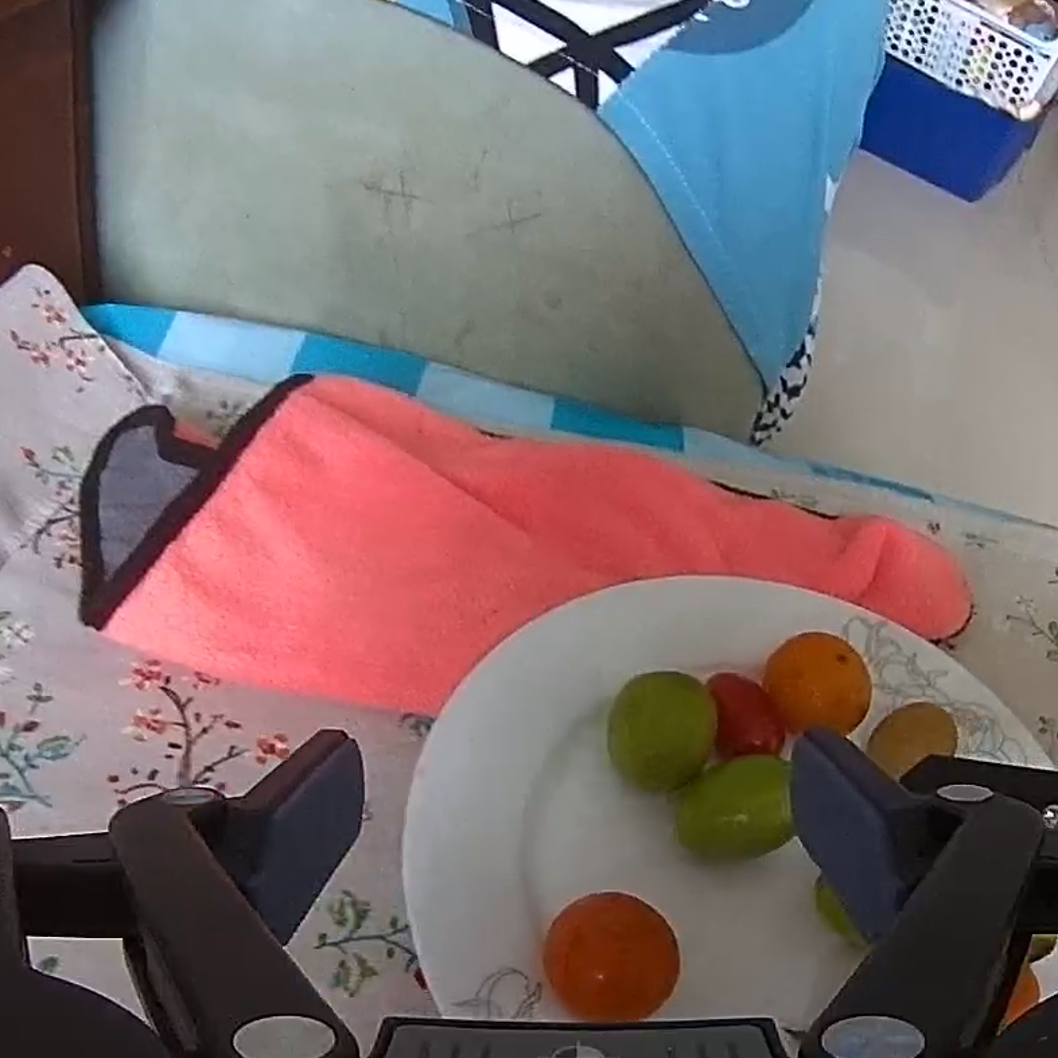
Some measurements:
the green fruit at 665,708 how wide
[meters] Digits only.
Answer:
0.029
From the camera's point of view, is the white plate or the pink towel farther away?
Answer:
pink towel
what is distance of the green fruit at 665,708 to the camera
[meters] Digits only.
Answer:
0.265
